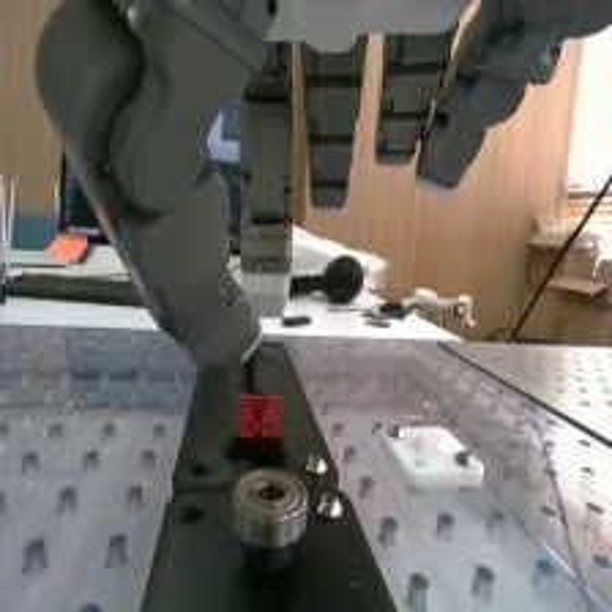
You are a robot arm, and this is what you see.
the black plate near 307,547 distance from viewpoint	122 mm
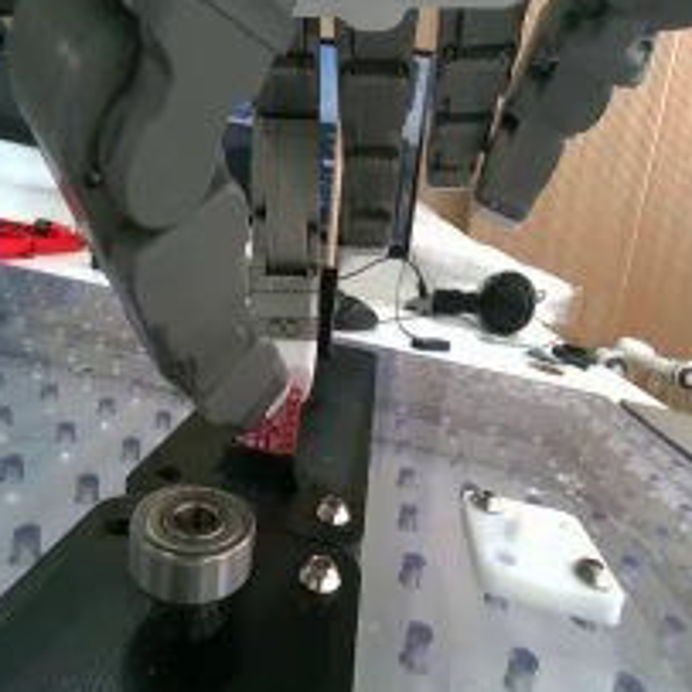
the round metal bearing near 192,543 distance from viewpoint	85 mm
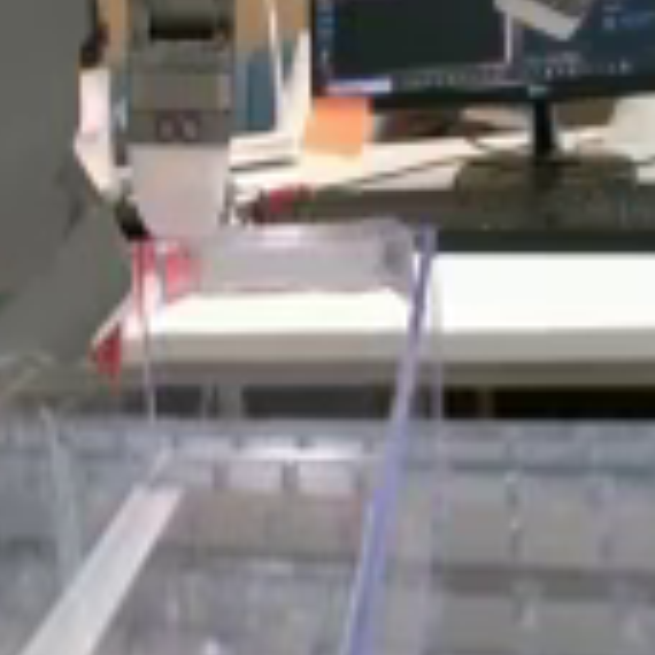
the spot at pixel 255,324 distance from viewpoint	276 mm
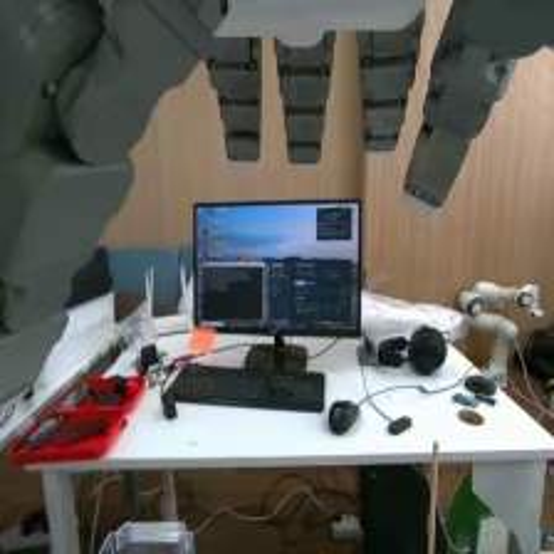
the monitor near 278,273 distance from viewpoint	1084 mm
